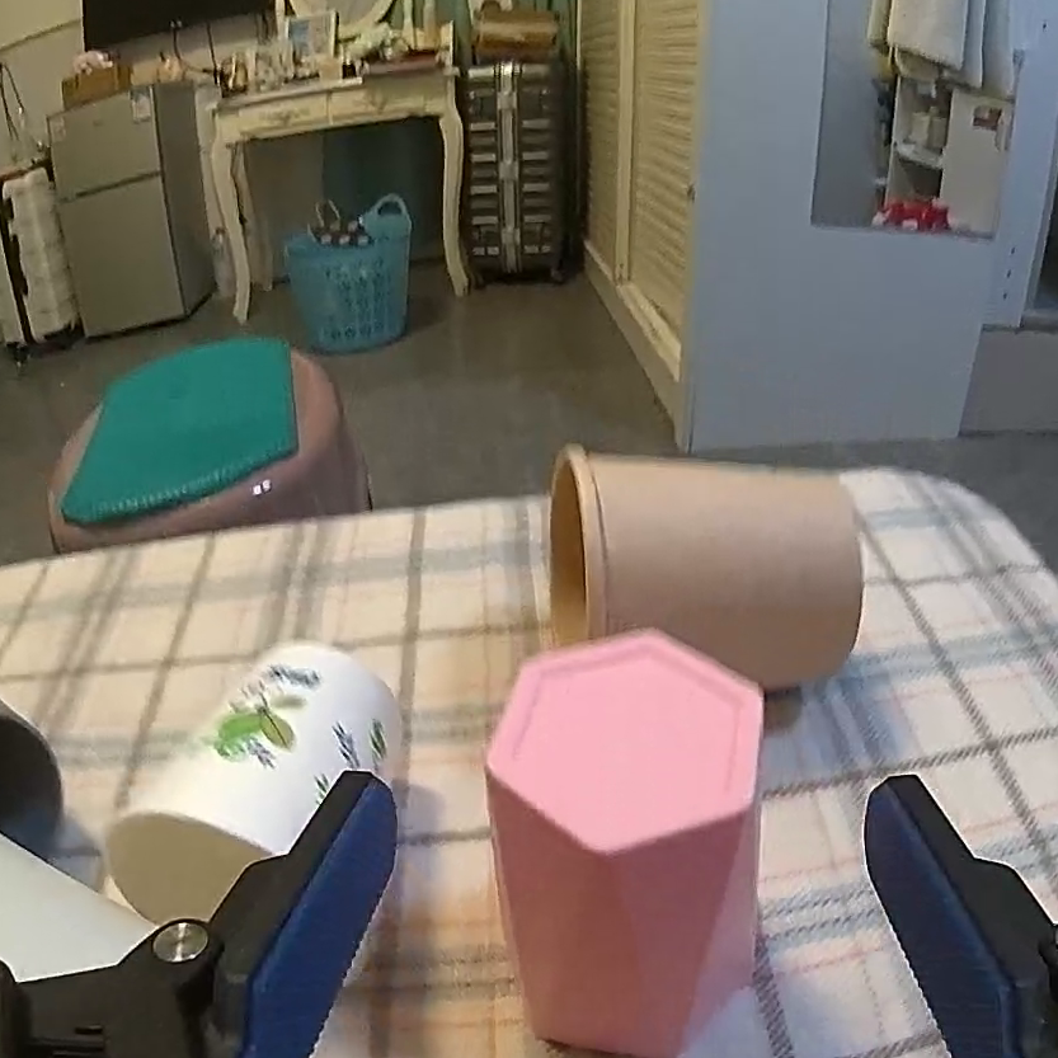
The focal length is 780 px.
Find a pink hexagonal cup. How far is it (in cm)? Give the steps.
Location: (625, 746)
Endpoints: (493, 841), (757, 848)
Apparent size = √((757 − 493)² + (848 − 841)²) = 264 px
Real size ≈ 4.8 cm
Depth = focal length × real size / apparent size = 780 × 4.8 / 264 = 14.2 cm
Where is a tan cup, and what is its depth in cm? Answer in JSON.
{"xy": [744, 563], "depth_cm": 22.7}
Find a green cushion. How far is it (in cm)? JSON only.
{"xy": [187, 424], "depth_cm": 54.5}
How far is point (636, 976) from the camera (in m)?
0.145
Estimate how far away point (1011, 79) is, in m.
1.022
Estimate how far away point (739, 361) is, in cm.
136.3
